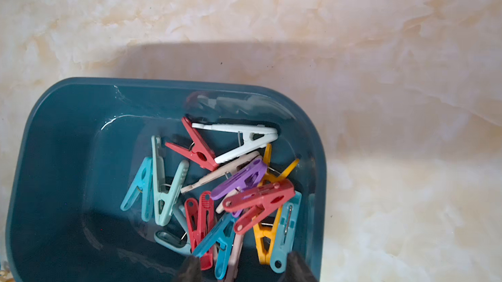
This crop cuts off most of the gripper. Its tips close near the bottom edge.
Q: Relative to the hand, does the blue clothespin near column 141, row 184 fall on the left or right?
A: left
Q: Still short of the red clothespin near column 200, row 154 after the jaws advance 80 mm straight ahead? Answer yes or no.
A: yes
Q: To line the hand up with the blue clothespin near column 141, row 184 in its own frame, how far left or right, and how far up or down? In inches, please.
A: left by 4.0; down by 1.8
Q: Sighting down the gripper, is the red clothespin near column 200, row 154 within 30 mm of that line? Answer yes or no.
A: no
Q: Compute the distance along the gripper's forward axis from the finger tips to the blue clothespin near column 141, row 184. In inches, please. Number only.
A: 4.5
